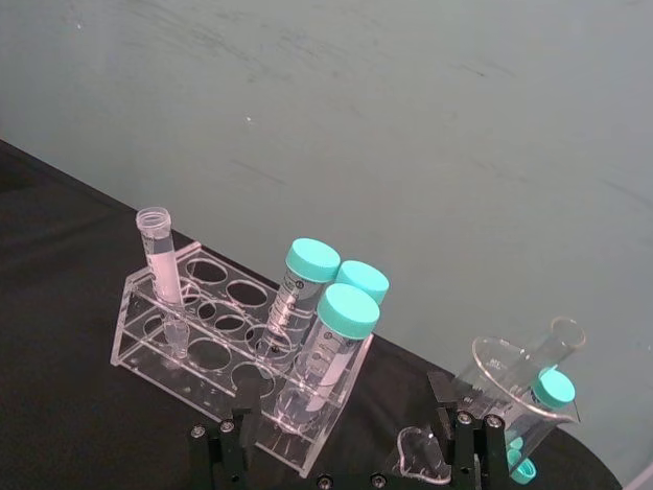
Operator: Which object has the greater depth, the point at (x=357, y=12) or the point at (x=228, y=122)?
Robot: point at (x=228, y=122)
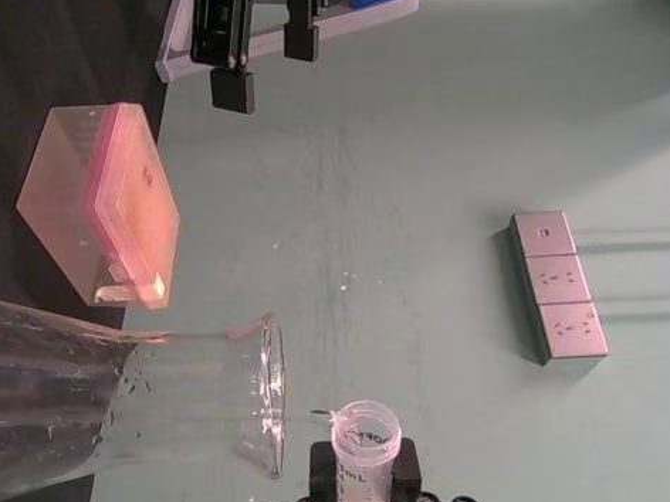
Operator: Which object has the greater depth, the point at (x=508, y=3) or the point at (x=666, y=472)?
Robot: point at (x=508, y=3)
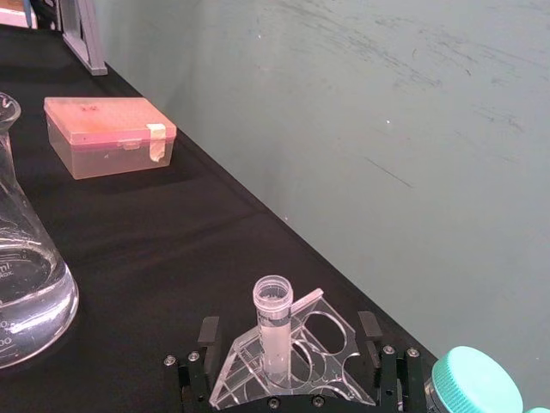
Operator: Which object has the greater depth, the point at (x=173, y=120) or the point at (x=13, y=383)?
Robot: point at (x=173, y=120)
